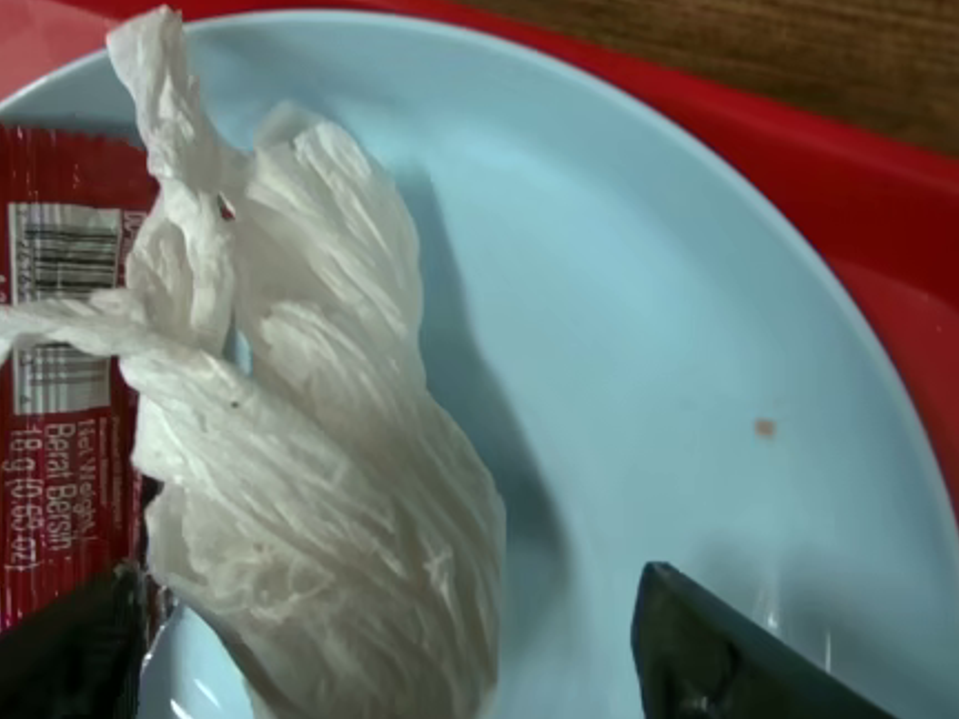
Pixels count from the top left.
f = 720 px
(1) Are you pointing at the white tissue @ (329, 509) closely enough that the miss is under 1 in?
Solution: yes
